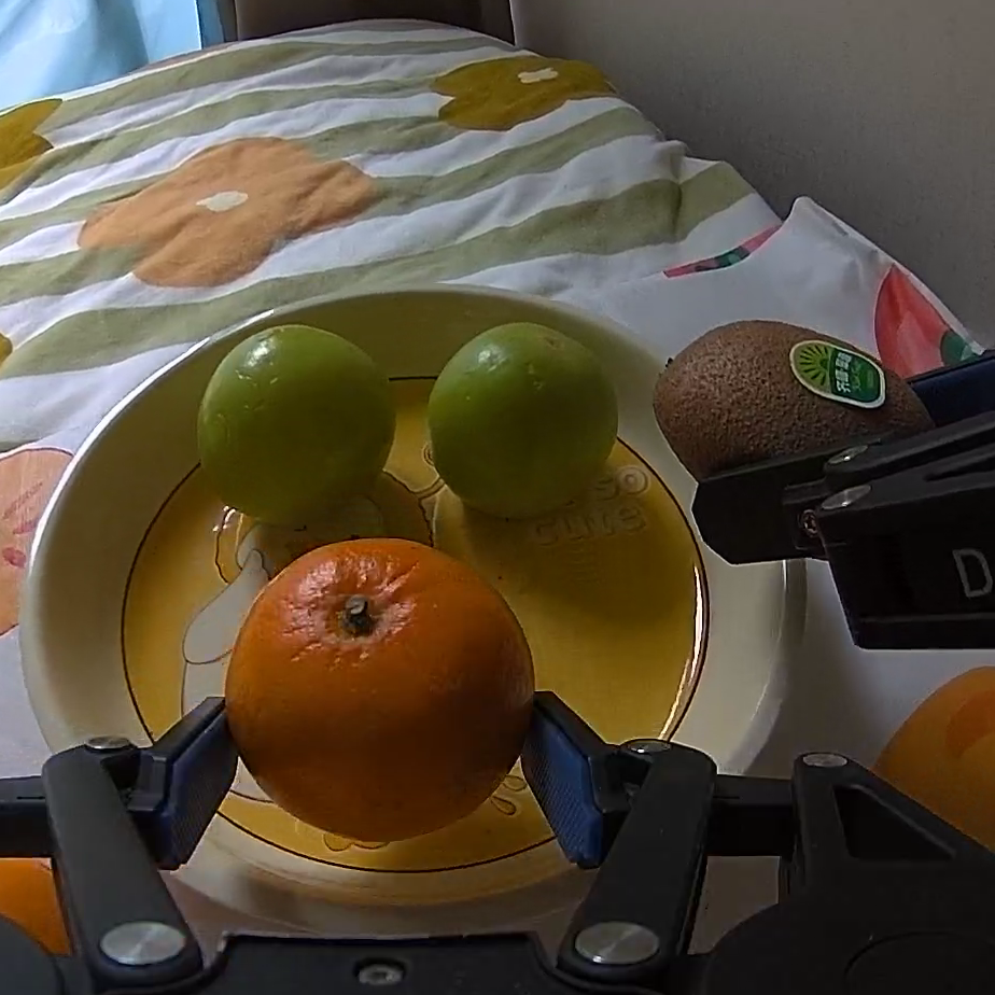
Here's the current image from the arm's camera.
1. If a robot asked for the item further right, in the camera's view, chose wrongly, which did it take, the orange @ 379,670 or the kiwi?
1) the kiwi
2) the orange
2
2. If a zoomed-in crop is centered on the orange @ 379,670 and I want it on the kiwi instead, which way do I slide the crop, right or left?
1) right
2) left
1
